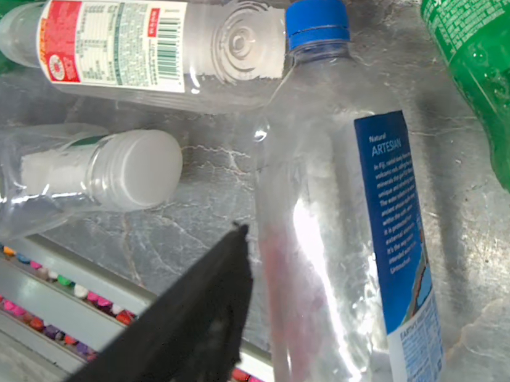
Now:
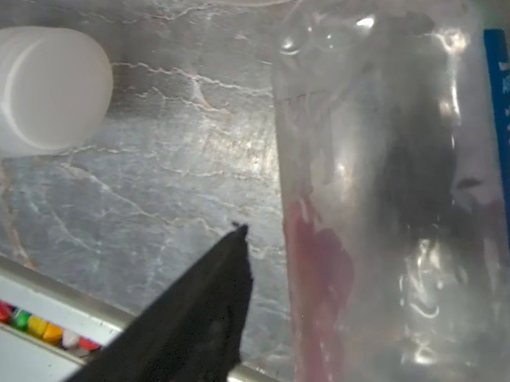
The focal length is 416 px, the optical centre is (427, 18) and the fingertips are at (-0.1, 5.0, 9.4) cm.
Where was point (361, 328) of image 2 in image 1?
[306, 322]
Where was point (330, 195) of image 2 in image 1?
[283, 232]
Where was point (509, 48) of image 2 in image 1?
[412, 119]
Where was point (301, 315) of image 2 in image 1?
[275, 313]
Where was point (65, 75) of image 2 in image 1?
[153, 159]
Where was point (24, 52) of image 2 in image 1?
[131, 146]
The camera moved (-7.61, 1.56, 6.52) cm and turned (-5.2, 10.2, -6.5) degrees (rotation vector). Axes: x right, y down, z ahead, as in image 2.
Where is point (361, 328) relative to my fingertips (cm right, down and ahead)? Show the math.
In image 1: (306, 322)
Lens distortion: small
Corrected for the turn = (306, 322) rotated by (5.2, -10.2, 6.5) degrees = (197, 268)
Disparity in x = 197 - 361 = -164 px
Pixels from centre = 197 - 427 = -230 px
Depth = (focal length * move right - pixels from centre * move ahead) / disparity = (416 * (-7.61) - (-230) * 6.52) / (-164) = (-3165.76 - (-1499.6)) / (-164) = -1666.16 / (-164) = 10.2 cm
Right of the camera ~ -1.6 cm
Down from the camera ~ 7.1 cm
Offset = (right, down, depth) - fingertips = (-1.6, 7.1, 10.2) - (-0.1, 5.0, 9.4) = (-1.5, 2.1, 0.8) cm
Would closing now pinch that exact spot? no
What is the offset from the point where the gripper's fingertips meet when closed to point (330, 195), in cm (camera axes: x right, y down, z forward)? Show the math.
In image 1: (283, 232)
Lens distortion: small
Corrected for the turn = (283, 232) rotated by (5.2, -10.2, 6.5) degrees = (179, 180)
Disparity in x = 179 - 330 = -151 px
Pixels from centre = 179 - 427 = -248 px
Depth = (focal length * move right - pixels from centre * move ahead) / disparity = (416 * (-7.61) - (-248) * 6.52) / (-151) = (-3165.76 - (-1616.96)) / (-151) = -1548.8 / (-151) = 10.3 cm
Right of the camera ~ -2.4 cm
Down from the camera ~ 4.1 cm
Offset = (right, down, depth) - fingertips = (-2.4, 4.1, 10.3) - (-0.1, 5.0, 9.4) = (-2.3, -0.9, 0.9) cm
Would closing now pinch that exact spot? maybe
